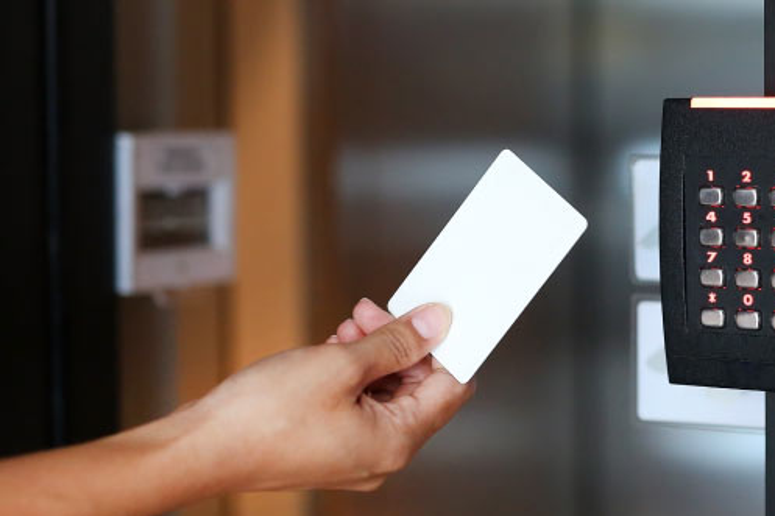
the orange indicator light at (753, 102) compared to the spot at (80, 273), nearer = The orange indicator light at (753, 102)
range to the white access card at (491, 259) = 0.897 meters
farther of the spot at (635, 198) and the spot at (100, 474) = The spot at (635, 198)
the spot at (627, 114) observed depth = 1.076 meters
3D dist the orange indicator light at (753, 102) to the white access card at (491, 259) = 0.134 meters
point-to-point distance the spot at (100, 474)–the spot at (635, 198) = 0.323 meters
